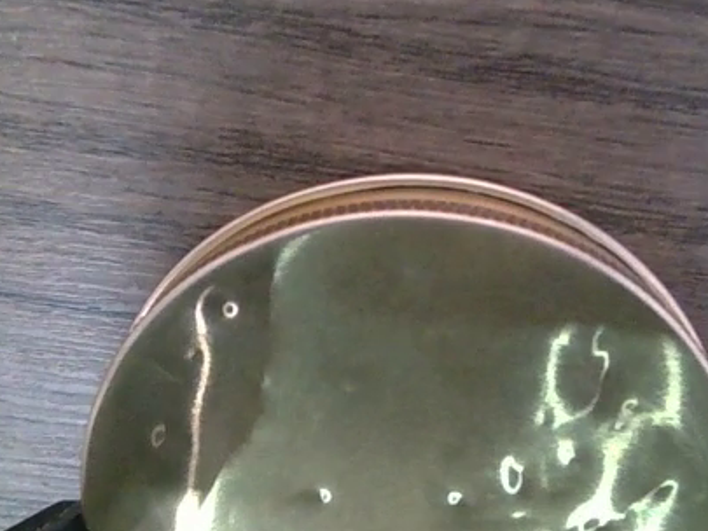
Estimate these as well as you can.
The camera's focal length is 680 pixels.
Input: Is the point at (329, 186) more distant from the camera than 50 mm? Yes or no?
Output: Yes
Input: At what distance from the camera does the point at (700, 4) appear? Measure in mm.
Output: 72 mm
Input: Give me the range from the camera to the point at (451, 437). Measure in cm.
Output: 7.7 cm
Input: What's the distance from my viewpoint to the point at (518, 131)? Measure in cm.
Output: 7.8 cm
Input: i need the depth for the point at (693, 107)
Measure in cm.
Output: 7.5 cm
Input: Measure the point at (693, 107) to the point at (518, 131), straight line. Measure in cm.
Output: 2.0 cm
